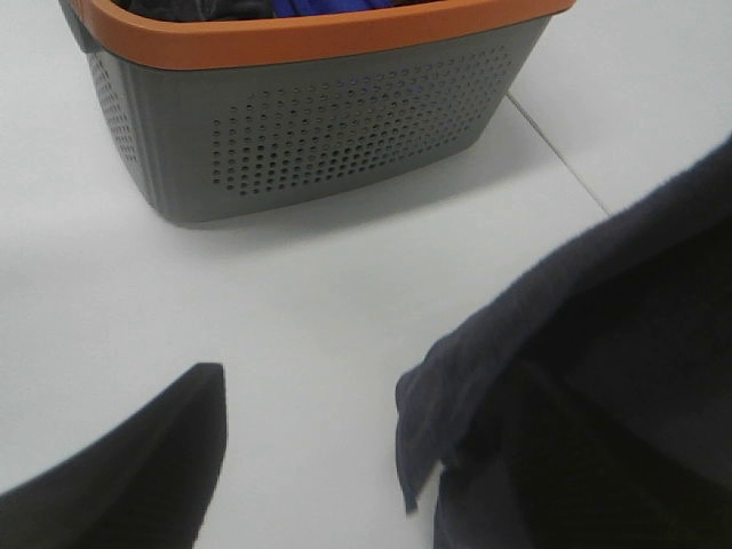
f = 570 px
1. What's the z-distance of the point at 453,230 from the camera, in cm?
49.4 cm.
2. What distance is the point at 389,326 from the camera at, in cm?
43.2 cm.
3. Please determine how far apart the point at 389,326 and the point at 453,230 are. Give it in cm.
11.3 cm.
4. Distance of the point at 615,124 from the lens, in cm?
61.7 cm.
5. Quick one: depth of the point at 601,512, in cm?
8.0 cm.
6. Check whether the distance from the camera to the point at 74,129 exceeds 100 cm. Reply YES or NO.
NO.
